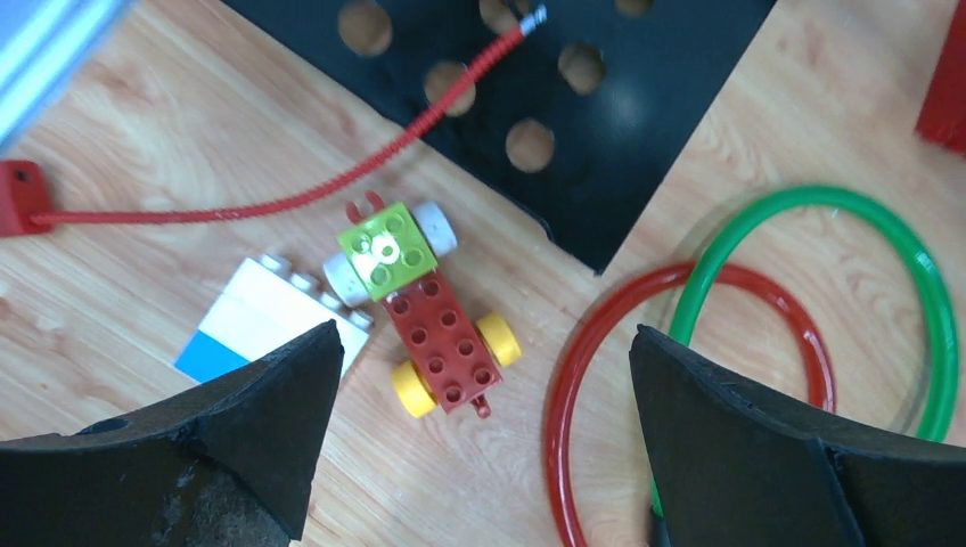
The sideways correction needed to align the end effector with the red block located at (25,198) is 20.5cm to the left.
